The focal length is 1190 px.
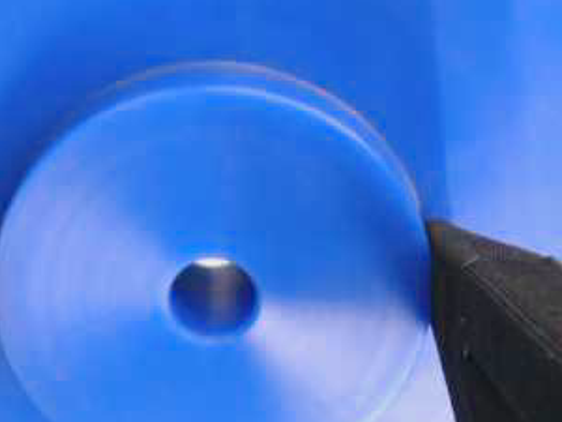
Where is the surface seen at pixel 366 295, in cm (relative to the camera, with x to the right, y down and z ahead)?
(1.2, 1.1, 16.3)

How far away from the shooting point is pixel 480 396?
14.2cm

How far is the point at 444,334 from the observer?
0.500 ft

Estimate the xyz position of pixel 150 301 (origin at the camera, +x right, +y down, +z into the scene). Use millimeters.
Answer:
(-18, 12, 163)

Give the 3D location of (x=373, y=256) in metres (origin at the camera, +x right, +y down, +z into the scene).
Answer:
(0.012, 0.006, 0.161)

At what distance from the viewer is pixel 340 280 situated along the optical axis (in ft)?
0.534

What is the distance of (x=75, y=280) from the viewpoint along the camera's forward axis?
0.161 m

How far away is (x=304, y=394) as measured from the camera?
168 millimetres

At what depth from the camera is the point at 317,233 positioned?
6.33 inches

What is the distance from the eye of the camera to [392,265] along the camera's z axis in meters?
0.162

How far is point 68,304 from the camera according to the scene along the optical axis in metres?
0.162

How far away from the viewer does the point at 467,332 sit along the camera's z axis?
141 millimetres
